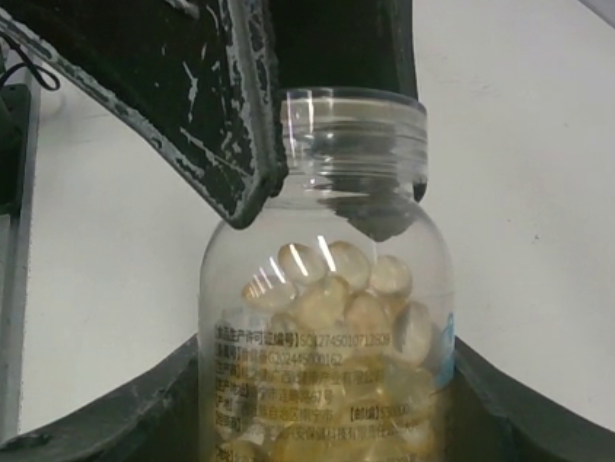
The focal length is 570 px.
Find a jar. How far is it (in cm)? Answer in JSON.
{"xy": [325, 305], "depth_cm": 9.3}
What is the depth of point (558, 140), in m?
0.572
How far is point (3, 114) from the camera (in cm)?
52.2
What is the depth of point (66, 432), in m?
0.079
